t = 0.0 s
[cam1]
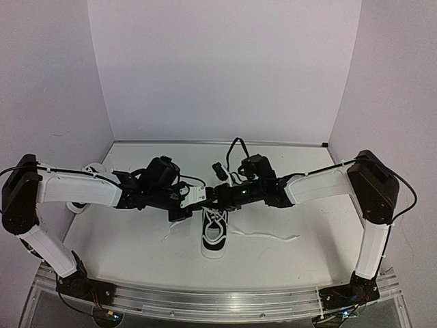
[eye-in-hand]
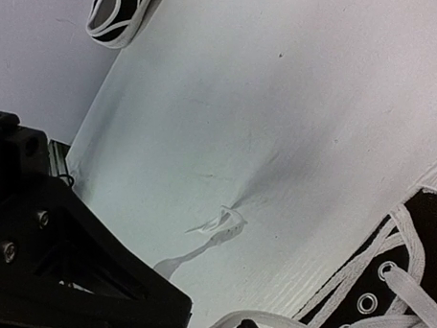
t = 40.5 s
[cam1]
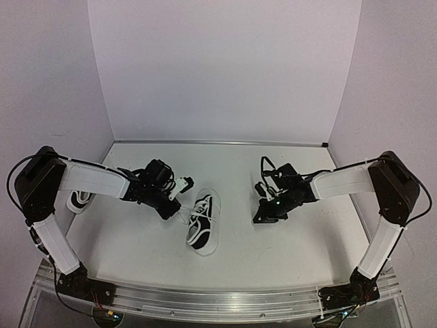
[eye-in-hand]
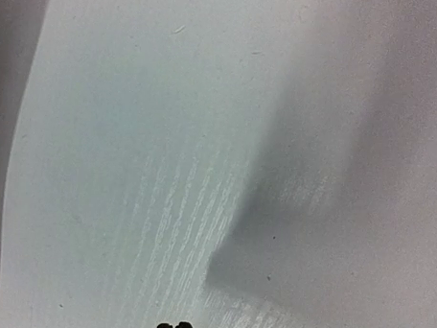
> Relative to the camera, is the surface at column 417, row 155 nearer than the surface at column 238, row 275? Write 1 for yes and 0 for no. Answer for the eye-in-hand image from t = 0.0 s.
1
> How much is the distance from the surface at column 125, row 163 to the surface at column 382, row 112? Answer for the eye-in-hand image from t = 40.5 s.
I'd say 0.091 m.
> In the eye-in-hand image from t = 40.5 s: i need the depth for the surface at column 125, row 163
0.122 m.
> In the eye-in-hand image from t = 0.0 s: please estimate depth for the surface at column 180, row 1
That's 0.418 m.
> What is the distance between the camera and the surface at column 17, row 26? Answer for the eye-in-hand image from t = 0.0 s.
Close to 0.436 m.
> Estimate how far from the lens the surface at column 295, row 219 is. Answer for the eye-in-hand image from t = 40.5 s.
Somewhere near 0.100 m.
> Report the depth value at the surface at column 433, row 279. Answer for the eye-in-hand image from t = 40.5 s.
Close to 0.085 m.
